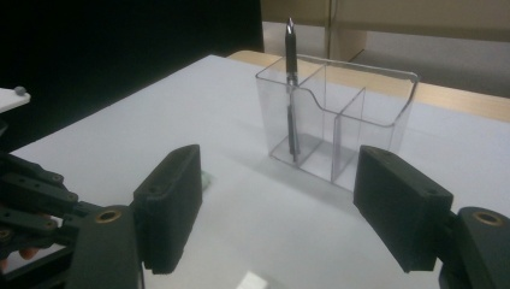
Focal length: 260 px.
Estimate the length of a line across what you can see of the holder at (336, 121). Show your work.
Actual span ≈ 11.4 cm
Edges: (302, 169), (348, 63)
Apparent span = √((348 − 302)² + (169 − 63)²) = 116 px
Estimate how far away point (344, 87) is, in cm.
25.0
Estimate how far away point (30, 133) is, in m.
0.69
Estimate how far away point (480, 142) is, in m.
0.28
